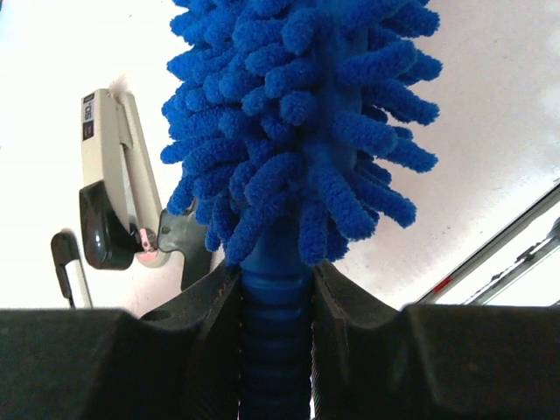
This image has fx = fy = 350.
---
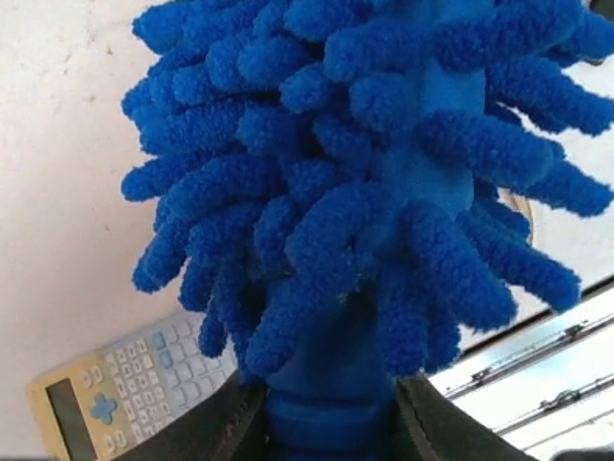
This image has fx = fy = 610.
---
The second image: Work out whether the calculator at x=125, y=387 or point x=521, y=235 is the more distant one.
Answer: calculator at x=125, y=387
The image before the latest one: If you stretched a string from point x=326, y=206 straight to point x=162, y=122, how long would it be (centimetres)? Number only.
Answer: 23.8
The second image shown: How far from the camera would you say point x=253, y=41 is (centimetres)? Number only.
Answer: 10.1
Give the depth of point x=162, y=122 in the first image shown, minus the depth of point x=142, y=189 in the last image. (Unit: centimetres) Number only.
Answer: 17.6
